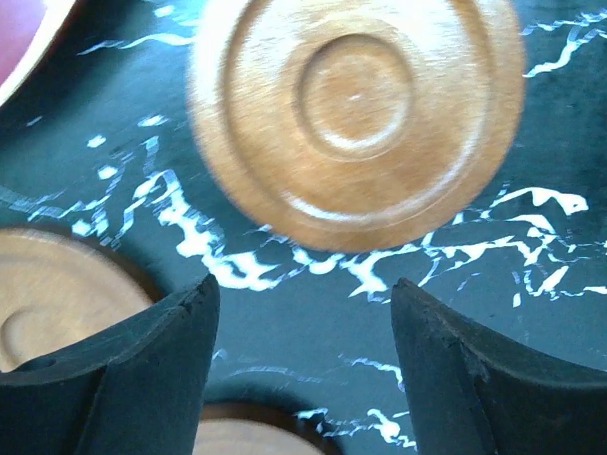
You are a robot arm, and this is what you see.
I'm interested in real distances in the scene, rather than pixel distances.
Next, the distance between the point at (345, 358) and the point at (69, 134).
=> 5.7 inches
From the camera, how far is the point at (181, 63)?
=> 5.9 inches
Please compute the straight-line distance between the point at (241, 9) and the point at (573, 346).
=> 7.5 inches
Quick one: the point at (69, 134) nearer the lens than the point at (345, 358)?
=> Yes
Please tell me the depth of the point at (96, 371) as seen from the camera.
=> 2.7 inches
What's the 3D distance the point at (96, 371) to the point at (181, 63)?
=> 4.5 inches
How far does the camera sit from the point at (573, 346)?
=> 7.3 inches
